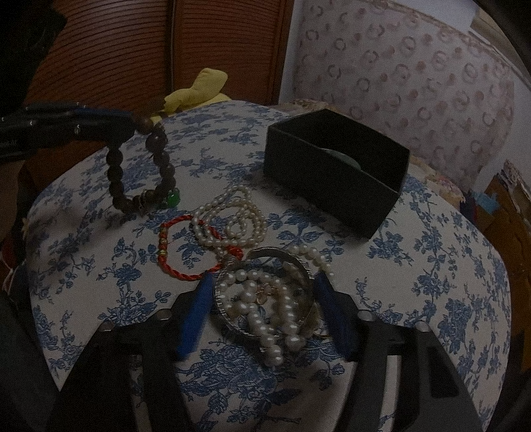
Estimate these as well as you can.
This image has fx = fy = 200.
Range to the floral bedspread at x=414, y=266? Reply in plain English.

Roughly 6.0 inches from the viewpoint.

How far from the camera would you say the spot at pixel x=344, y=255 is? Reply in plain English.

6.2 inches from the camera.

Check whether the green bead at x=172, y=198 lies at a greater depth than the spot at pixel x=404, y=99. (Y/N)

N

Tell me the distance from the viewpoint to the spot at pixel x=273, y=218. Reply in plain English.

Its depth is about 6.9 inches.

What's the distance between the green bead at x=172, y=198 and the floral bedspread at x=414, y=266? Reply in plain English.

Around 9.2 inches.

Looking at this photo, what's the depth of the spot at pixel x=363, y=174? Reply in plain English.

Close to 5.4 inches.

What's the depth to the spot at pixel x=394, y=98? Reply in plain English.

Depth: 52.6 inches.

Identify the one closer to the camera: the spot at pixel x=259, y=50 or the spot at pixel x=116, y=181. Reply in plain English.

Pretty sure it's the spot at pixel x=116, y=181.

